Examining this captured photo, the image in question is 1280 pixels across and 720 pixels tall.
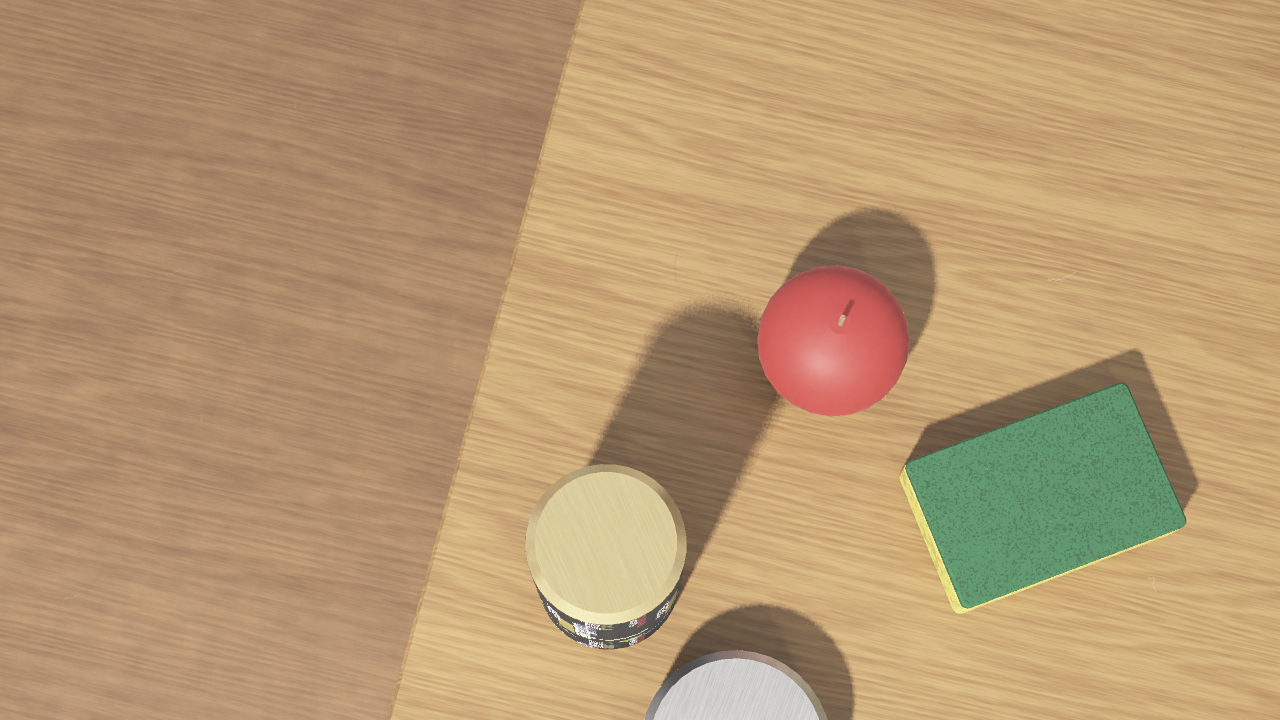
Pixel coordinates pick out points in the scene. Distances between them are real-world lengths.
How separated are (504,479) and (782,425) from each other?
0.441ft

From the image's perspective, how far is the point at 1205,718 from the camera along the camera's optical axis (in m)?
0.91

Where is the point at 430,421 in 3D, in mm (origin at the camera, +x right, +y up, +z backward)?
(-191, -56, -1794)

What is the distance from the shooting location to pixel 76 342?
1.81 meters

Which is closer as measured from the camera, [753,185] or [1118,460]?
[1118,460]

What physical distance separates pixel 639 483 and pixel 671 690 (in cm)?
11.8

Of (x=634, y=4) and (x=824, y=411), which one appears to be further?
(x=634, y=4)

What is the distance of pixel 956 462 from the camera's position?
905 mm

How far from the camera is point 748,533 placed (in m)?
0.93

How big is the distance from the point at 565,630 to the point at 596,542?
95mm

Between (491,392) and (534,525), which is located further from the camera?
(491,392)

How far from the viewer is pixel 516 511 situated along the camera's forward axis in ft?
3.04

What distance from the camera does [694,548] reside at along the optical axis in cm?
92.3

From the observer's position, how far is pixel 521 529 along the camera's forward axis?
3.035ft

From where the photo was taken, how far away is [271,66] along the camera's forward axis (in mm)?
1873

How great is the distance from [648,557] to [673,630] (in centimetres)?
12.4

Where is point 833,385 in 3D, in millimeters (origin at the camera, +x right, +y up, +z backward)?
(87, -11, -886)
